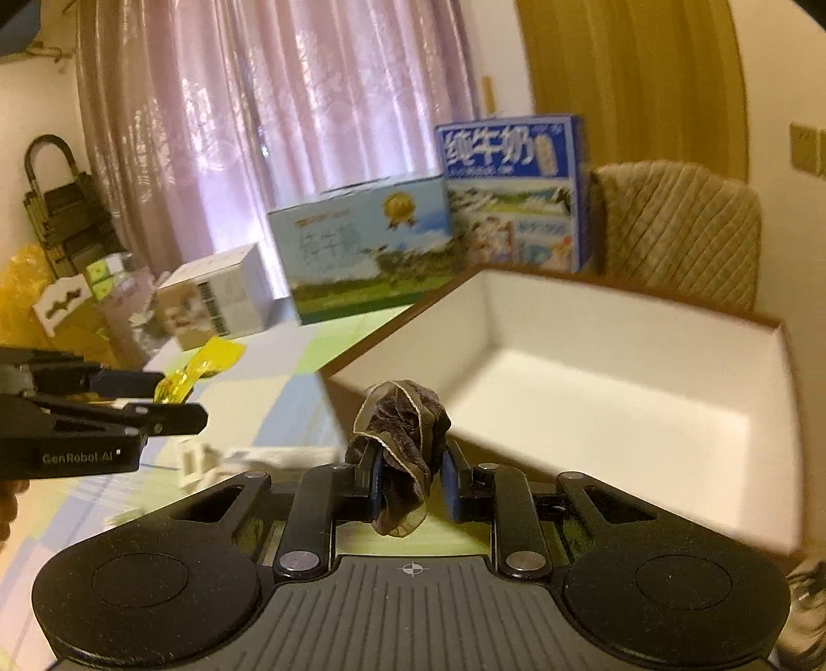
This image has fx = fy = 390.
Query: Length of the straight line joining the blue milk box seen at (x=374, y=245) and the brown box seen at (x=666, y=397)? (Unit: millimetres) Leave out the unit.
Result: 453
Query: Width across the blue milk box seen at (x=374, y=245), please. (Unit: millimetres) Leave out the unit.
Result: 269
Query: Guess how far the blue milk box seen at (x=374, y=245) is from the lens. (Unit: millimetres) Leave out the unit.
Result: 574
